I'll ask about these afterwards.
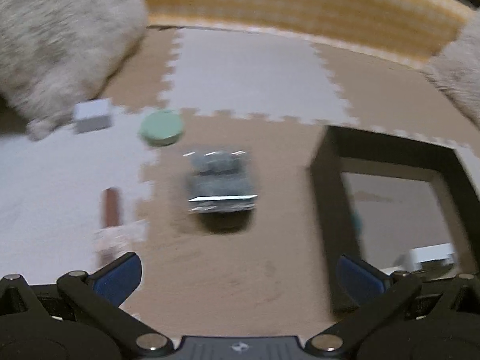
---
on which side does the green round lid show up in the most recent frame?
Left

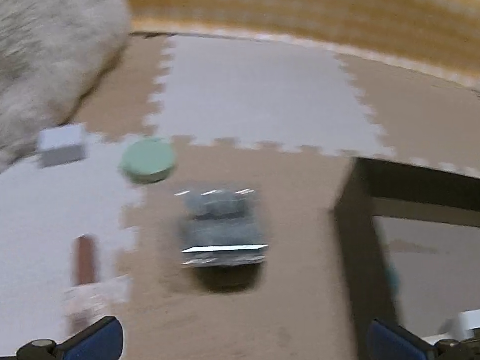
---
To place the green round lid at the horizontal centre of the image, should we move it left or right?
Right

